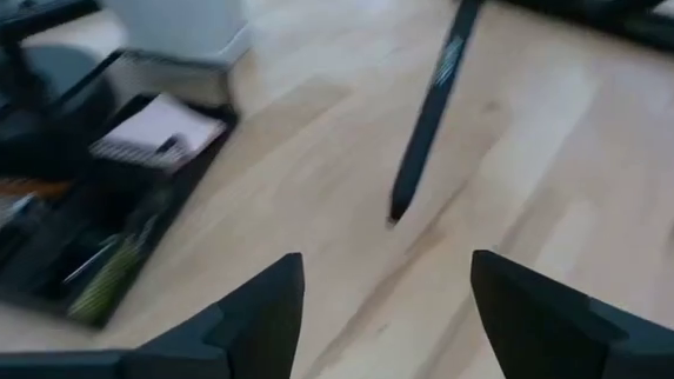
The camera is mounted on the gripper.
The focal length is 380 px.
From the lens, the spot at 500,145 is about 32.2 cm away.
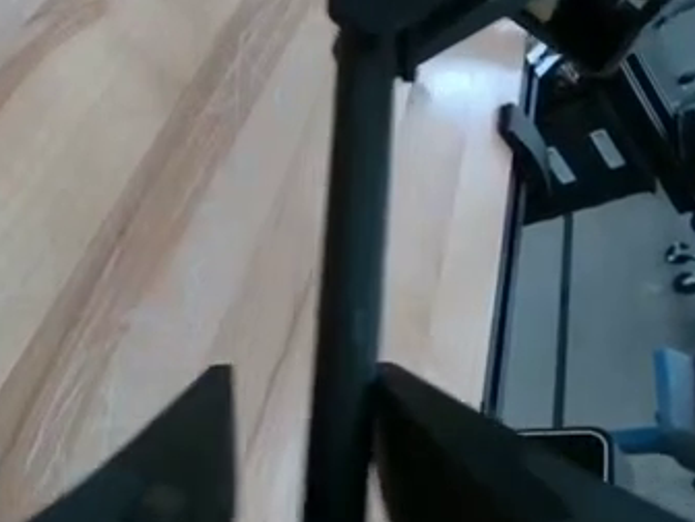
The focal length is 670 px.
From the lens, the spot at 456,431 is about 8.1 cm away.
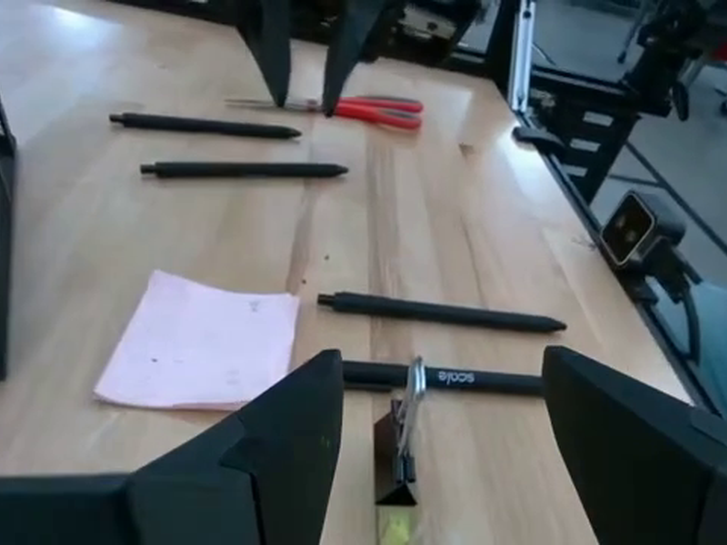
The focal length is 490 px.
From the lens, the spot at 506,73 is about 66.6 cm away.
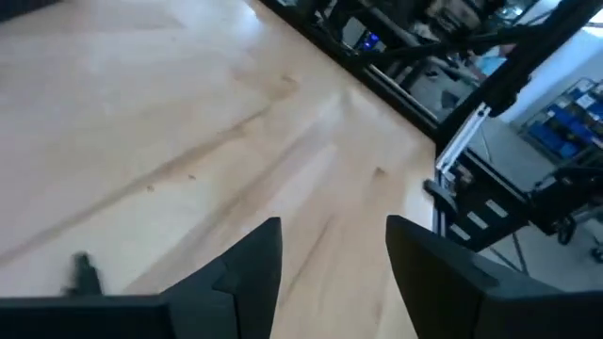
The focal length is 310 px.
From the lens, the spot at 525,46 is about 47.9 cm away.
